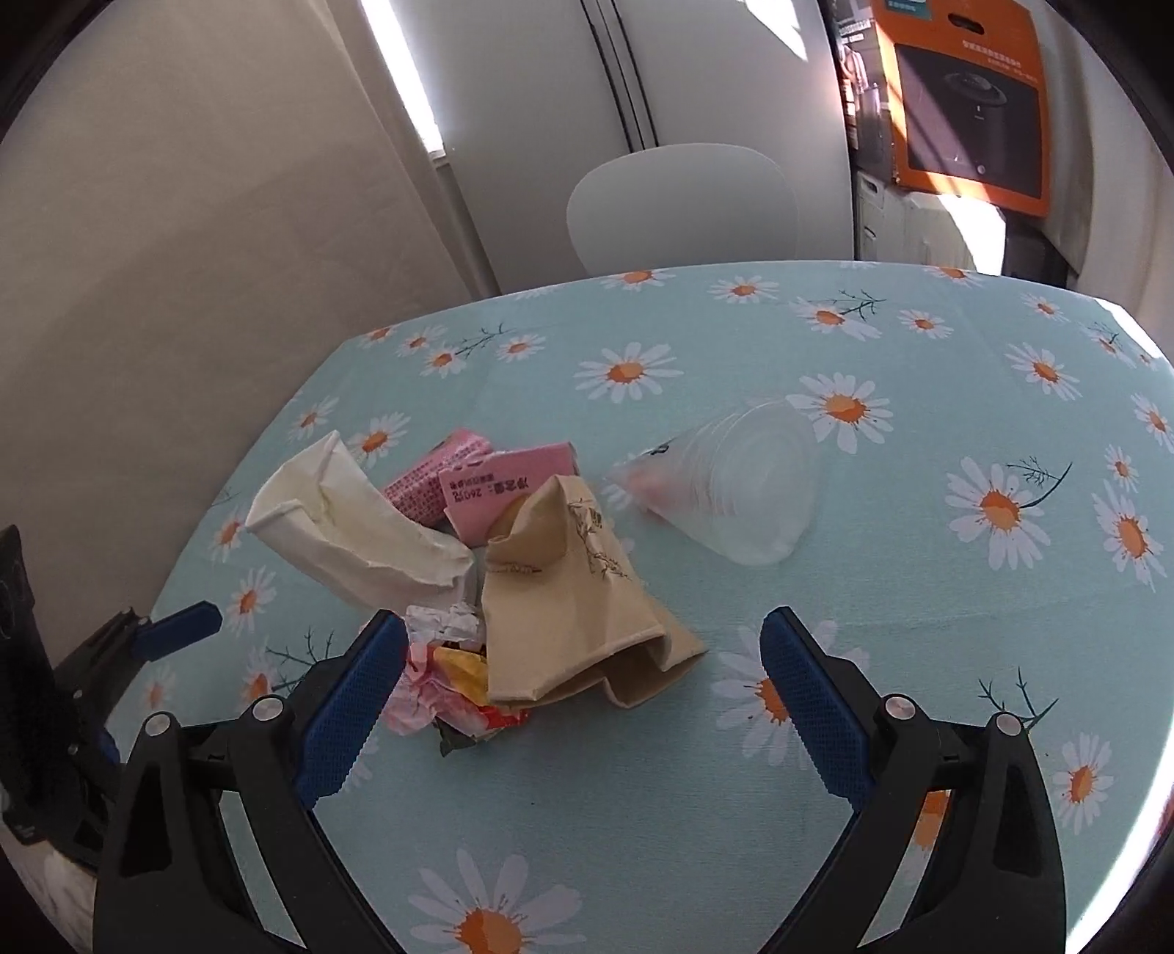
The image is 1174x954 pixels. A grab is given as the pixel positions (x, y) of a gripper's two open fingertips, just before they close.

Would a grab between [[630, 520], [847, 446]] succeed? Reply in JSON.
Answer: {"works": true}

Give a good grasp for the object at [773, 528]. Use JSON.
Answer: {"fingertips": [[684, 427], [729, 564]]}

